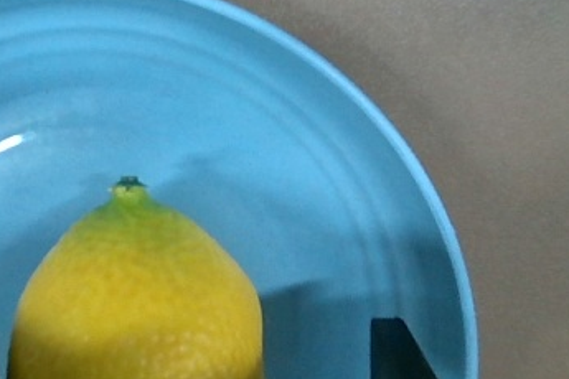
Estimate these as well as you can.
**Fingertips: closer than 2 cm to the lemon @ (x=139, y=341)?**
nope

